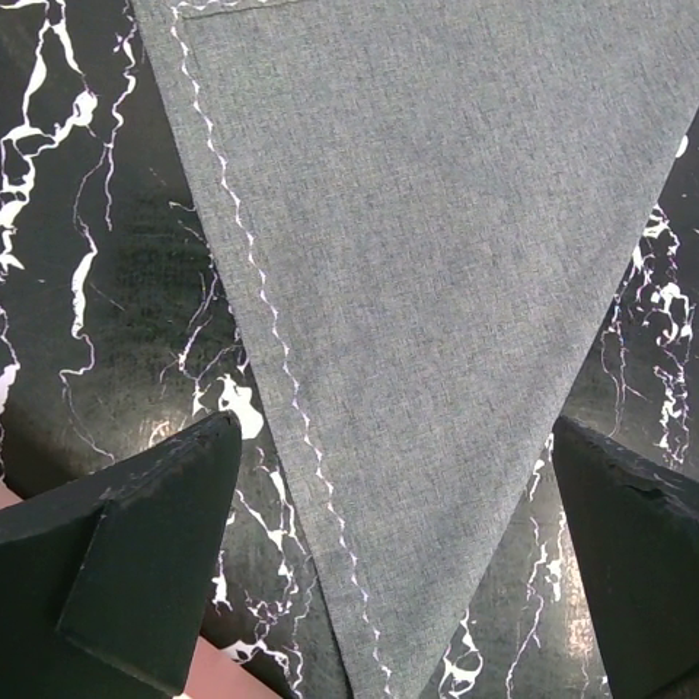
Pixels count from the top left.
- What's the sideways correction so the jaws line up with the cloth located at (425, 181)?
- 1.2cm to the right to line up with the cloth located at (425, 181).
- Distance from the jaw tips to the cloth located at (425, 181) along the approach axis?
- About 23.7cm.
